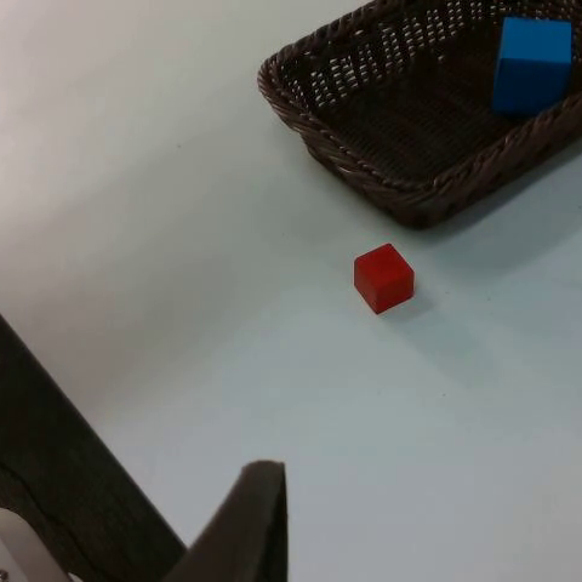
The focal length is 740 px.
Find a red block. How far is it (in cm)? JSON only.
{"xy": [383, 277], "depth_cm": 46.9}
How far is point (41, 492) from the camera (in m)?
1.264
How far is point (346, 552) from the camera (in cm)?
39.0
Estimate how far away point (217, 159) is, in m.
0.594
